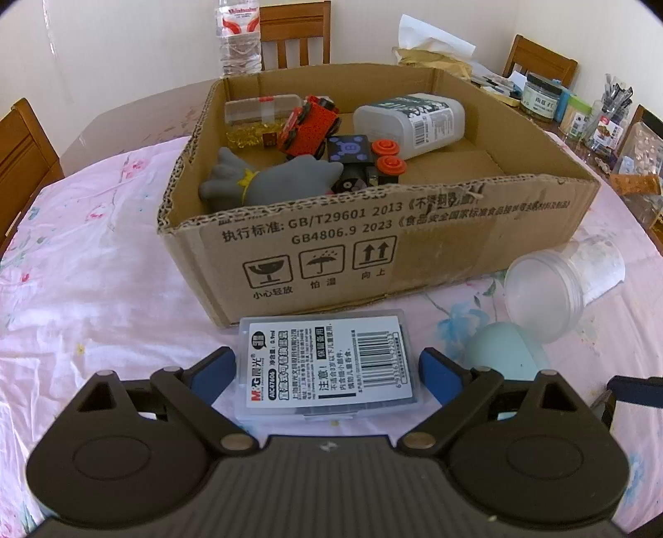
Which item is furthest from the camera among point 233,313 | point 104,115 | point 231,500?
point 104,115

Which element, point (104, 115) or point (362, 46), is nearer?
point (104, 115)

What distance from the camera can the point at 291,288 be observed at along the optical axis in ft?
0.48

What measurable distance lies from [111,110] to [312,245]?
62.7 centimetres

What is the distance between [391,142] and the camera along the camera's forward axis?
197mm

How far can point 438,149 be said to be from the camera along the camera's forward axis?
0.25m

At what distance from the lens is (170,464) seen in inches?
1.91

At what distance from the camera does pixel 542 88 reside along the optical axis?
364 mm

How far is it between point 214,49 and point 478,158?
1.15 meters

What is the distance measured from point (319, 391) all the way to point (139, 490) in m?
0.10

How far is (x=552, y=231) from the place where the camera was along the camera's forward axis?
0.523 ft

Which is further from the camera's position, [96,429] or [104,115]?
[104,115]

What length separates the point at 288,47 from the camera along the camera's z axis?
36.04 inches

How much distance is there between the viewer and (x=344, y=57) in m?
1.03

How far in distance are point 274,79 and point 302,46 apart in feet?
3.05

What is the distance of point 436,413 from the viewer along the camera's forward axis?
70mm

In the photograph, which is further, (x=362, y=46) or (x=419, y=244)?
(x=362, y=46)

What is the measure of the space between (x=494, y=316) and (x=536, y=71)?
4.743 feet

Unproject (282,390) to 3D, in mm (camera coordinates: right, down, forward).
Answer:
(-20, 50, 129)

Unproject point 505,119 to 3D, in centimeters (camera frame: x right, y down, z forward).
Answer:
(15.8, -14.1, 21.5)

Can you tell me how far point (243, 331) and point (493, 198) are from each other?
13.8cm

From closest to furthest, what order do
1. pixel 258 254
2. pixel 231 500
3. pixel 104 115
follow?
pixel 231 500 < pixel 258 254 < pixel 104 115

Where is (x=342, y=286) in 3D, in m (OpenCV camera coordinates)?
(0.007, 0.004, 0.155)
